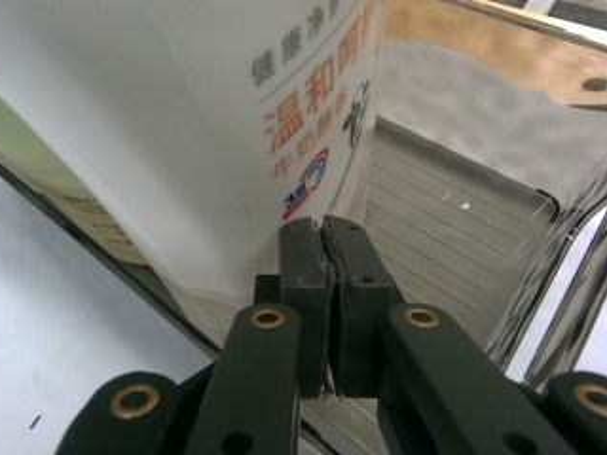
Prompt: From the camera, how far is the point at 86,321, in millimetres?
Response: 182 millimetres

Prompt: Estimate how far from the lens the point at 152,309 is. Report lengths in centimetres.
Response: 18.3 centimetres

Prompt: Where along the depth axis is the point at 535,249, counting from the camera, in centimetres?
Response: 18.7 centimetres

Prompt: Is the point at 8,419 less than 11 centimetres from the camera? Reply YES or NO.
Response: NO

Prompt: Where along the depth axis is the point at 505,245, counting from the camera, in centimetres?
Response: 18.9 centimetres

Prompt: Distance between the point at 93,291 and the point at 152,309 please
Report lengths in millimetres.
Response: 32 millimetres

